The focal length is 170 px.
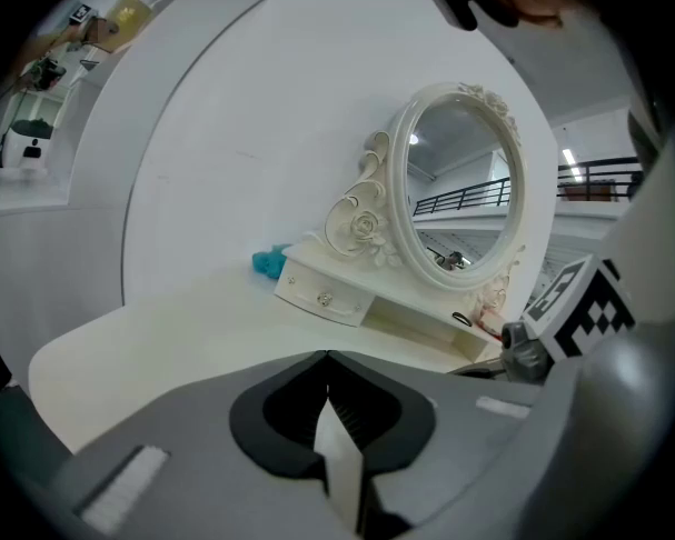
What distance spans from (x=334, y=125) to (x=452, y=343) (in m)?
0.701

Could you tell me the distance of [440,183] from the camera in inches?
175.80

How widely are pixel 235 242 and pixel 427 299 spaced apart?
1.753 ft

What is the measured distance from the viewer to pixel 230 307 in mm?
197

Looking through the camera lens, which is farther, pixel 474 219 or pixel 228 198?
pixel 474 219

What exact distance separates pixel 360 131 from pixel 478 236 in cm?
394.4

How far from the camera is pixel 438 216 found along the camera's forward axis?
436.1 cm

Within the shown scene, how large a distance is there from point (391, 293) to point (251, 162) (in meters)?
0.444

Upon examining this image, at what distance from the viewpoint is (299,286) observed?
0.276m

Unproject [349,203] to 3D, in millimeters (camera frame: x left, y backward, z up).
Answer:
(-28, -361, 148)

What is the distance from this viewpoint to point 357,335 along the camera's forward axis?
0.288m

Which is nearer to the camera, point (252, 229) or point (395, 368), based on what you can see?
point (395, 368)

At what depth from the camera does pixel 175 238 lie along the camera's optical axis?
37.2cm

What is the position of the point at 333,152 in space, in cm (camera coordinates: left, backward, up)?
(0.8, -34.8, 27.6)

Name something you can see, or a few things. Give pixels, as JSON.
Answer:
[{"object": "ornate oval mirror", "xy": [467, 190]}]

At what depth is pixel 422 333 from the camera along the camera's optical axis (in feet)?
1.421

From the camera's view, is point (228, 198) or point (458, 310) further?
point (458, 310)

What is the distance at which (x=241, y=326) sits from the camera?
176 mm
